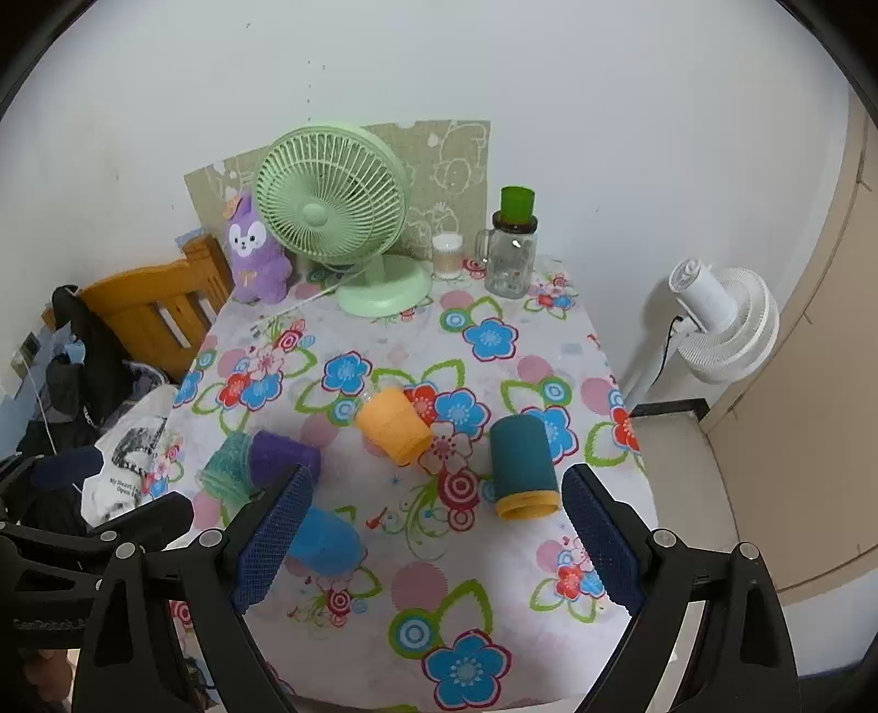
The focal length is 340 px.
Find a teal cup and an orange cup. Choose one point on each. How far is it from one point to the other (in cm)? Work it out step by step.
Teal cup: pixel (227, 467), depth ≈ 31.9 cm
Orange cup: pixel (392, 425), depth ≈ 35.7 cm
Offset across the image ≈ 19.5 cm
Depth offset = 35.7 - 31.9 = 3.8 cm
Total distance = √(offset across the image² + depth offset²) = √(19.5² + 3.8²) = 19.9 cm
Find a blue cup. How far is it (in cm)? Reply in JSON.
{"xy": [325, 541], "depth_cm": 26.1}
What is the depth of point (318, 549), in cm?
25.4
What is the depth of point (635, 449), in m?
0.377
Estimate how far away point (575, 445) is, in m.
0.389
